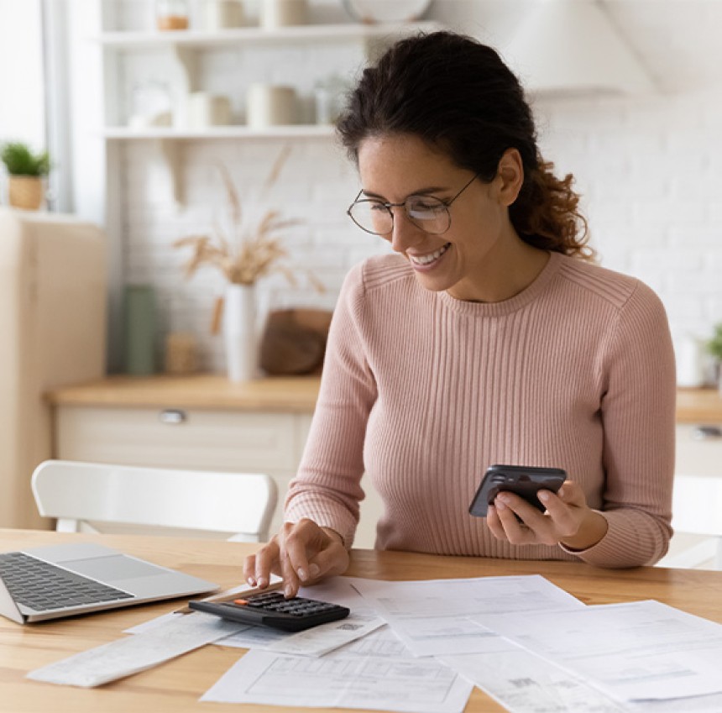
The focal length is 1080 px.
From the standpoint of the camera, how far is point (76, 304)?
3.65m

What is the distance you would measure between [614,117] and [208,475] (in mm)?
2209

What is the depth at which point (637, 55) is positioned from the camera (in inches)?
141

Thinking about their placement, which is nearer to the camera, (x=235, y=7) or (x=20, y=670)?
(x=20, y=670)

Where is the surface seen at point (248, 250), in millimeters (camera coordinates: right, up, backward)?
(-393, 369, -3766)

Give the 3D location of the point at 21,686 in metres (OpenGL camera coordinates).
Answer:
(-0.35, -0.34, -1.12)

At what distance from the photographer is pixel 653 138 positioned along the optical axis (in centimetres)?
359

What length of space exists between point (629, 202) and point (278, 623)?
2.70 m

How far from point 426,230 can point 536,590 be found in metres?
0.53

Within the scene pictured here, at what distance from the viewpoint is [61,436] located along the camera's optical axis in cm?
350

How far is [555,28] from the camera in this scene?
10.9 feet

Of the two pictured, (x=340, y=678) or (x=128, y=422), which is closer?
(x=340, y=678)

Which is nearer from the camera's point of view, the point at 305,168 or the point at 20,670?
the point at 20,670

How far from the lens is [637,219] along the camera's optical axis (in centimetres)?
363

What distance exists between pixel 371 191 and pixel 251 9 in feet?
8.23

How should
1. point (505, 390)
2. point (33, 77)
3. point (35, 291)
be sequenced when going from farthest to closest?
point (33, 77)
point (35, 291)
point (505, 390)

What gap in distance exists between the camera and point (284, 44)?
3.82 metres

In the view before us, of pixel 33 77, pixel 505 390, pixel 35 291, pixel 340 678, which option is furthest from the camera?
pixel 33 77

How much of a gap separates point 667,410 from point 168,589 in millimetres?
794

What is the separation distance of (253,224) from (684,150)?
60.3 inches

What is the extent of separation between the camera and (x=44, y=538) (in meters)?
1.76

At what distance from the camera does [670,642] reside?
4.00 ft

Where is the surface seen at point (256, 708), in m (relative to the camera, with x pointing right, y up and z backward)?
(-0.10, -0.34, -1.05)
